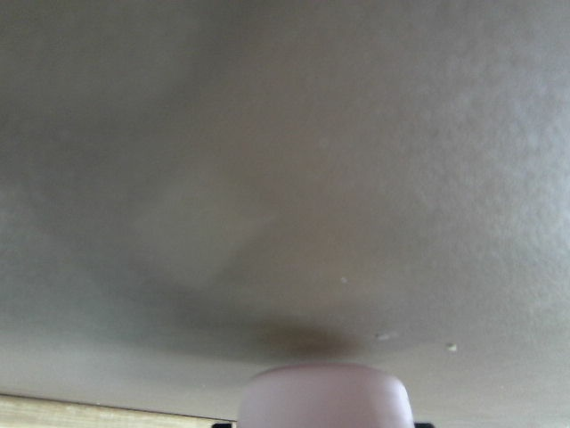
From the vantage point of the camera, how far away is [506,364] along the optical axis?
0.160 meters

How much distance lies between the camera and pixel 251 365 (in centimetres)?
16.8

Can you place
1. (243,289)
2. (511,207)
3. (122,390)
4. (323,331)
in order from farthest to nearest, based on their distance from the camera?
1. (122,390)
2. (323,331)
3. (243,289)
4. (511,207)

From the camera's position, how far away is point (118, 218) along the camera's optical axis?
0.238 feet

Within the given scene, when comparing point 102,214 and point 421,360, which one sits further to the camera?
point 421,360

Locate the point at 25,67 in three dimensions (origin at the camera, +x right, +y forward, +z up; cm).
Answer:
(-2.9, 4.5, 1.6)

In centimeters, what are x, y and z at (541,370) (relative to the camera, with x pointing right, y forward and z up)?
(10.5, 16.8, -6.5)

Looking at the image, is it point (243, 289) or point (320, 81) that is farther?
point (243, 289)

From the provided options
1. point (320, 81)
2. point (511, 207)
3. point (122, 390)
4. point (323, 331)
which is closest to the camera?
point (320, 81)

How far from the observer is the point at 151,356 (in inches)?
6.27

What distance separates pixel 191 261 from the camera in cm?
8.7

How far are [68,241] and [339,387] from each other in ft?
0.277

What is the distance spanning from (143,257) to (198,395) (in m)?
0.181

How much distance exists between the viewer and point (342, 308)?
0.110 metres

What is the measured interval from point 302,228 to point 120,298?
0.059m

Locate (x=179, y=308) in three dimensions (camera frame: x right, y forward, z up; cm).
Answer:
(-2.9, 11.2, -2.6)

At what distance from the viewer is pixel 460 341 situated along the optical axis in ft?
0.442

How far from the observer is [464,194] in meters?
0.065

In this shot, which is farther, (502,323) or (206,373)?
(206,373)

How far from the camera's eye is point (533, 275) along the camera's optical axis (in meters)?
0.090

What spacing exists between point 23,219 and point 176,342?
82 mm

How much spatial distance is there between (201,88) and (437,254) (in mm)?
57

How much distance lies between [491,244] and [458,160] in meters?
0.029
